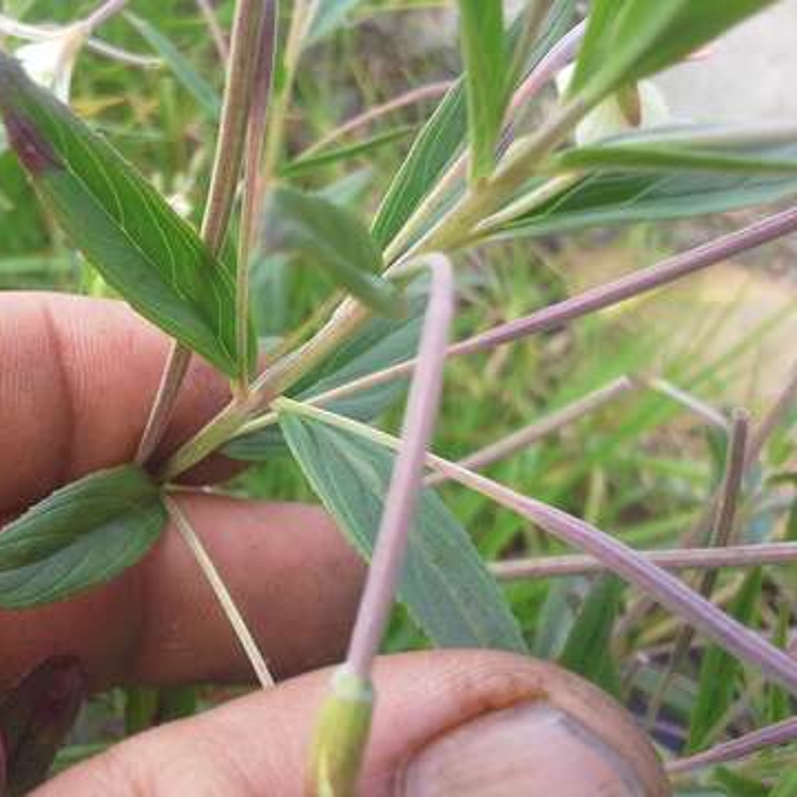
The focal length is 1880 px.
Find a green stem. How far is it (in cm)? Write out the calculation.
Location: (357, 315)
Opposite edges: (167, 479), (583, 107)
Span in pixels = sqrt((583 - 167)^2 + (479 - 107)^2) = 558 px
Real span: about 4.8 cm
Distance = focal length * real span / span in pixels = 1880 * 4.8 / 558 = 16.2 cm
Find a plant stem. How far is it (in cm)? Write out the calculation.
Location: (404, 477)
Opposite edges: (359, 676), (448, 264)
Span in pixels = sqrt((448 - 359)^2 + (676 - 264)^2) = 422 px
Real span: about 2.8 cm
Distance = focal length * real span / span in pixels = 1880 * 2.8 / 422 = 12.5 cm
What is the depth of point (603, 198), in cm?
15.9
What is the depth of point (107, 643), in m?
0.22
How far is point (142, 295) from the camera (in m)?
0.17
